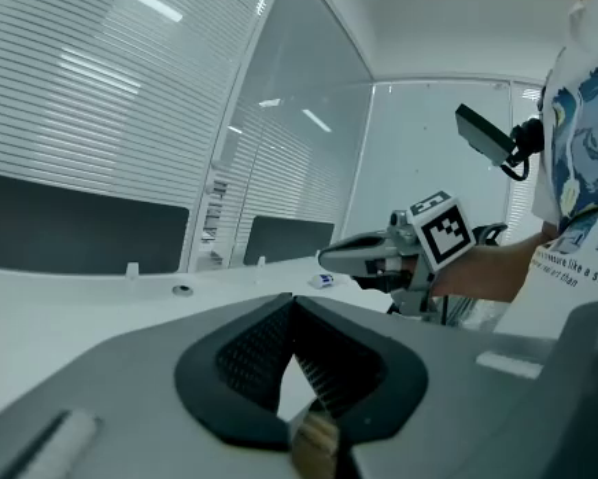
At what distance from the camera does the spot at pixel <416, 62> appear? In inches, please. Maybe 46.9 inches.
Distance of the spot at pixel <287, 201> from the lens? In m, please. Depth: 1.039 metres.
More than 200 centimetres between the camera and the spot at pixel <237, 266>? nope
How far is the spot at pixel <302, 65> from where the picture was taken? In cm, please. Depth: 80.9 centimetres.
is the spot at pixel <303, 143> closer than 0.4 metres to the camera nope
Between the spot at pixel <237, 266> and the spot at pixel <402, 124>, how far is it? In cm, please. Best guess: 153.0 centimetres.
